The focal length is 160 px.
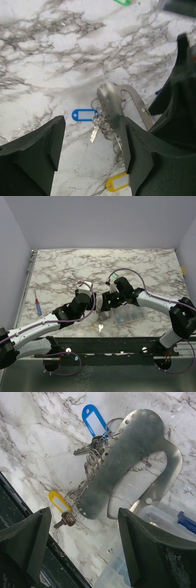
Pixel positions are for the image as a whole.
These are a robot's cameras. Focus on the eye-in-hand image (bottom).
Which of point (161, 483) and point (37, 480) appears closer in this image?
point (161, 483)

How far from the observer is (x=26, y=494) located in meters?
0.295

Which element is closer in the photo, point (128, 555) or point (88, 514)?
point (128, 555)

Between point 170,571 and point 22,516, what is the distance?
32.0 centimetres

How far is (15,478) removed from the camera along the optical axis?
300mm

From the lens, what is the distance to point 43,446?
24.6cm

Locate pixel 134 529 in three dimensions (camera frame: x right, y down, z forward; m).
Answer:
(0.021, 0.023, 0.096)

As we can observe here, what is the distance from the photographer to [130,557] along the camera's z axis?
10.6cm

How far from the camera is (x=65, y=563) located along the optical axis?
288 mm

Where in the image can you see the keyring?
(129, 453)

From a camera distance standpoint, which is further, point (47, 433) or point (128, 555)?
point (47, 433)

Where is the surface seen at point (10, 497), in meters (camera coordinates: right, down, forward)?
(-0.185, 0.015, 0.329)

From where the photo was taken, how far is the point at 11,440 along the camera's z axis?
11.03 inches

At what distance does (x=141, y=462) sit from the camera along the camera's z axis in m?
0.182

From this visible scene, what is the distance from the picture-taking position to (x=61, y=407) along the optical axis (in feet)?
0.704

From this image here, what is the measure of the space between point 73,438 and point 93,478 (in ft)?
0.203

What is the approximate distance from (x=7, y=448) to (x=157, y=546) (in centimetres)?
31.4

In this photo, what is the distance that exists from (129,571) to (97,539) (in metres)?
0.130
